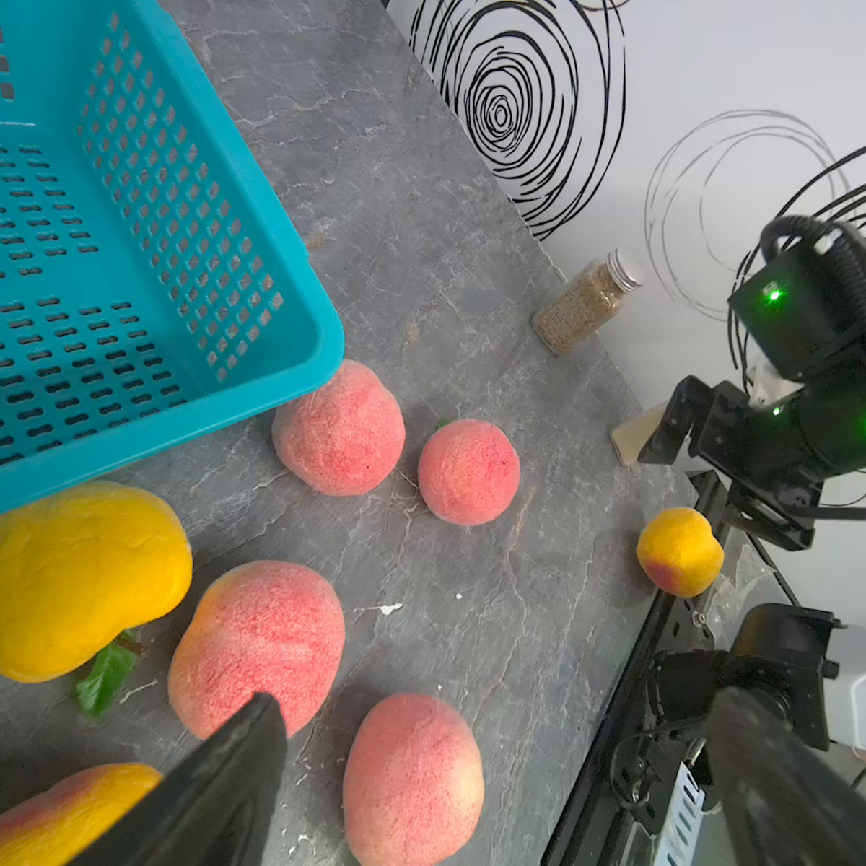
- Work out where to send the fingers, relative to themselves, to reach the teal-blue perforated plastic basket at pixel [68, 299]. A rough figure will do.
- left by 235 mm / up by 31 mm / forward by 209 mm
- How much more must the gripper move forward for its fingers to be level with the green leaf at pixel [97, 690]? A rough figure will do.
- approx. 81 mm
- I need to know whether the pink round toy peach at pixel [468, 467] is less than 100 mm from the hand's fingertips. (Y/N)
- N
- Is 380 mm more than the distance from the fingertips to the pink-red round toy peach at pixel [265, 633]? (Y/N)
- Y
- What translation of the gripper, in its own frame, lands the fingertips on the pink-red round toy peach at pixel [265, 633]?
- left by 99 mm / down by 78 mm / forward by 89 mm
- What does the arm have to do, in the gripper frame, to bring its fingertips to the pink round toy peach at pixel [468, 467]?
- left by 18 mm / down by 75 mm / forward by 218 mm
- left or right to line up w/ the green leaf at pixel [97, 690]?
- left
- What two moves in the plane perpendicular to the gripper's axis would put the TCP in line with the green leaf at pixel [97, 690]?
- left by 175 mm / down by 101 mm
